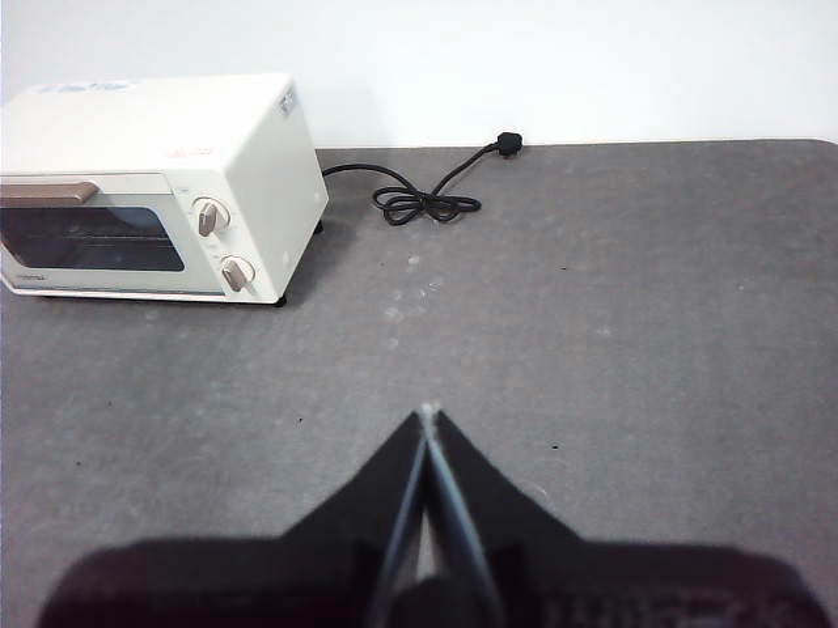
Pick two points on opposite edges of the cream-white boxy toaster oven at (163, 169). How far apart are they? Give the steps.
Physical span ~ 25.5 cm
Opposite edges: (163, 80), (163, 298)
Span in pixels = 298 - 80 = 218 px
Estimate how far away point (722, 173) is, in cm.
79.0
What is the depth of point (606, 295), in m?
0.657
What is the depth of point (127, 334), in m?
0.692
